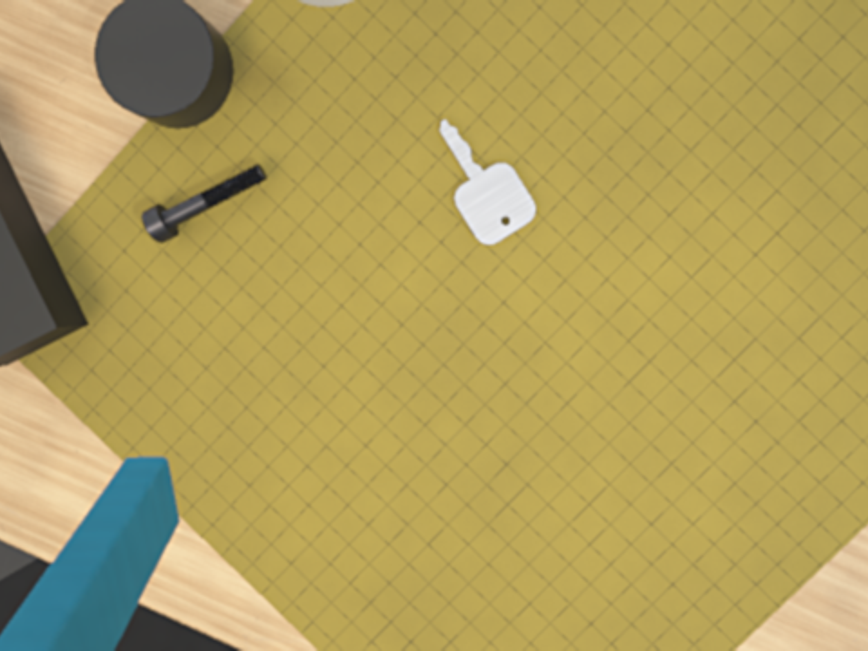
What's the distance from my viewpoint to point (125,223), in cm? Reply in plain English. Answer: The range from the camera to point (125,223) is 32.2 centimeters.
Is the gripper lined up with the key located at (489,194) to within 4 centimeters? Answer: yes
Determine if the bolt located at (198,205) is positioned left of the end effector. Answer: yes
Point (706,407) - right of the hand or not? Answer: yes
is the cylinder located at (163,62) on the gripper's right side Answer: no
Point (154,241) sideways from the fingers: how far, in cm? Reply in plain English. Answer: The side offset from the fingertips to point (154,241) works out to 13.6 centimeters left.
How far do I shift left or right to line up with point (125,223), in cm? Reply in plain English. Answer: The side offset from the fingertips to point (125,223) works out to 14.8 centimeters left.
